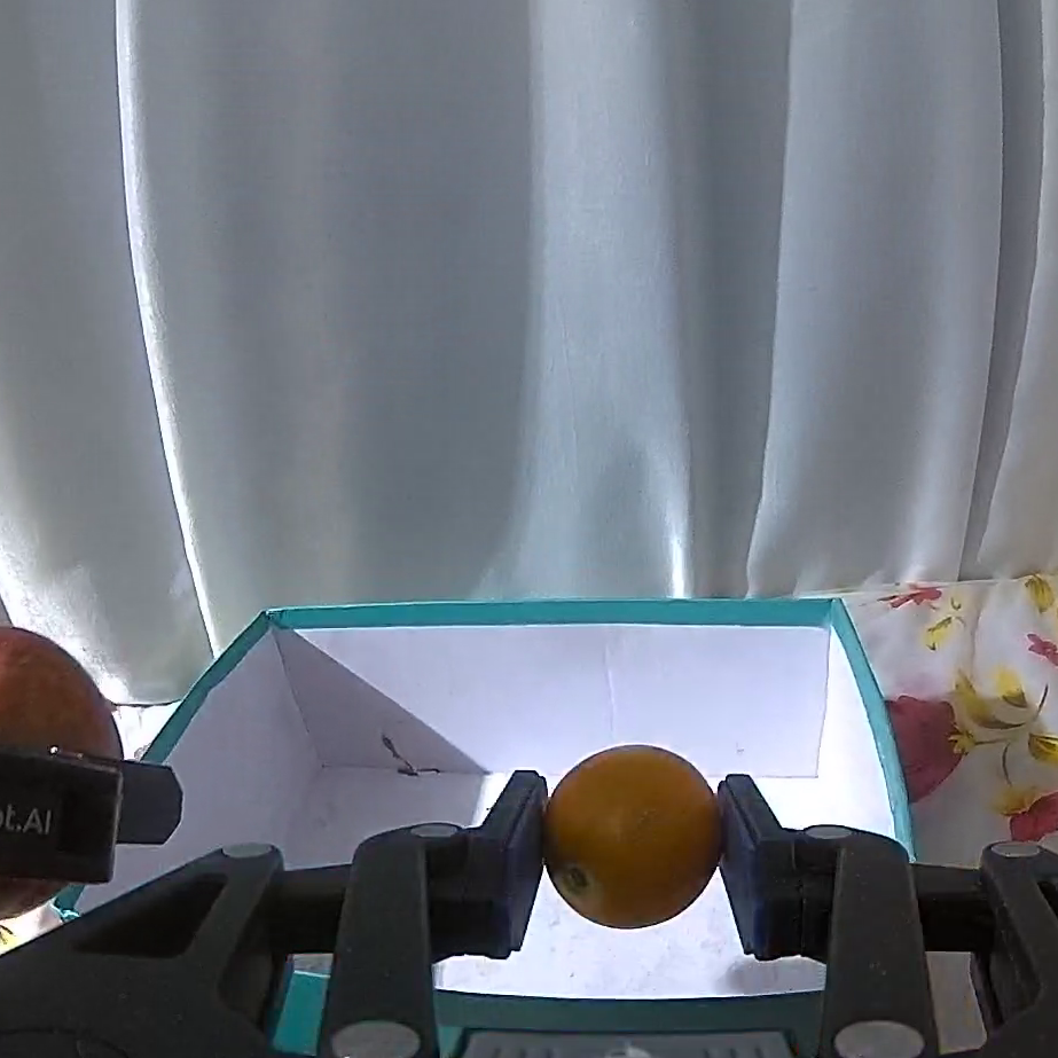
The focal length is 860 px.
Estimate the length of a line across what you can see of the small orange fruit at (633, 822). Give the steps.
Physical size ≈ 2.9 cm
Edges: (633, 745), (633, 927)
Size in the image = 927 - 745 = 182 px
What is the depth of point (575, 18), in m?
0.35
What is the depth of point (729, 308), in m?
0.45
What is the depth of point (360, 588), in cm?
51.1
